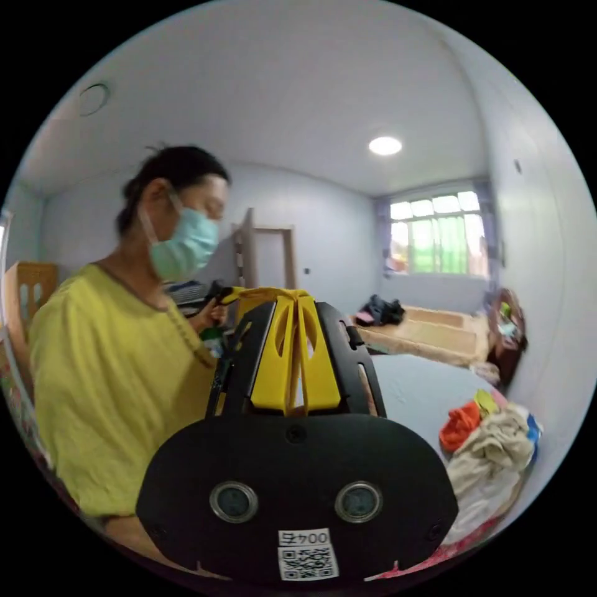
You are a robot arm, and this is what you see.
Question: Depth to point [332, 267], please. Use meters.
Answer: About 3.18 metres.

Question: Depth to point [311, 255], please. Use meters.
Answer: About 2.91 metres.

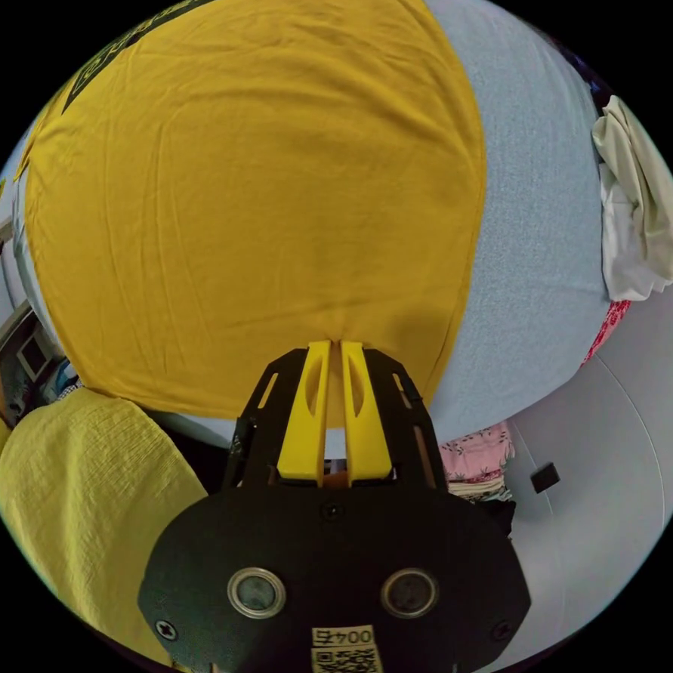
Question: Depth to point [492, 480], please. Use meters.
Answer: About 0.60 metres.

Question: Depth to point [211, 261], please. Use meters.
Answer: About 0.14 metres.

